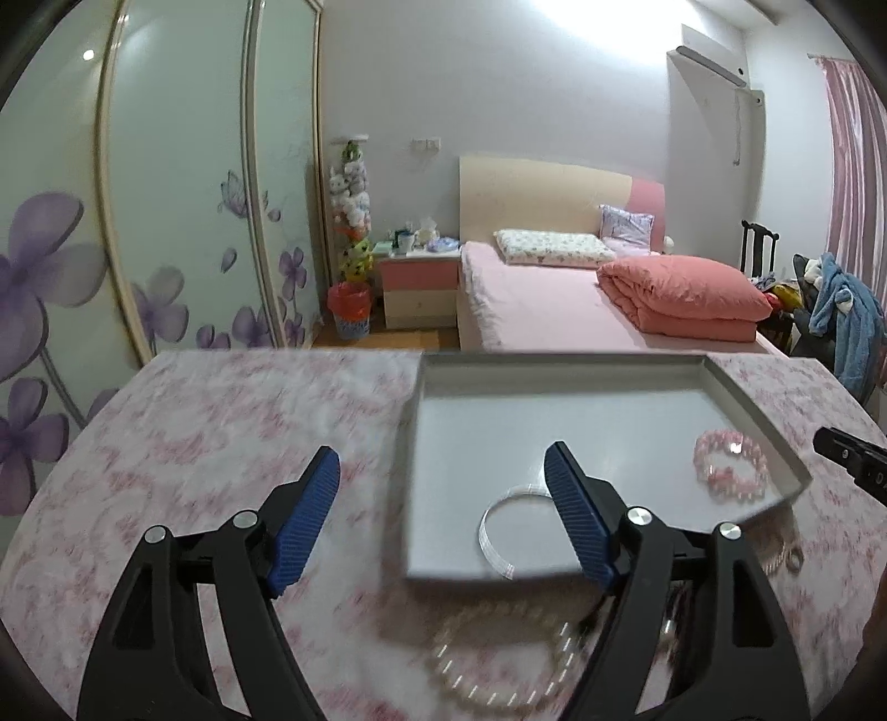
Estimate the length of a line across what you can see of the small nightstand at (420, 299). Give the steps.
True size ≈ 46.4 cm
Endpoints: (419, 250), (422, 328)
Size in pixels = √((422 − 419)² + (328 − 250)²) = 78 px
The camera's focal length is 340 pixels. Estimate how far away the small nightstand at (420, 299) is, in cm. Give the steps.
Distance from the camera = focal length × true size / size in pixels = 340 × 46.4 / 78 = 202.3 cm
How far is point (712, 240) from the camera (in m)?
2.03
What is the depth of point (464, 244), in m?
2.00
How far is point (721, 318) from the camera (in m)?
0.99
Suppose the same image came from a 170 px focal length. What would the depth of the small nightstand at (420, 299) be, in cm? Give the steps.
Distance from the camera = focal length × true size / size in pixels = 170 × 46.4 / 78 = 101.1 cm
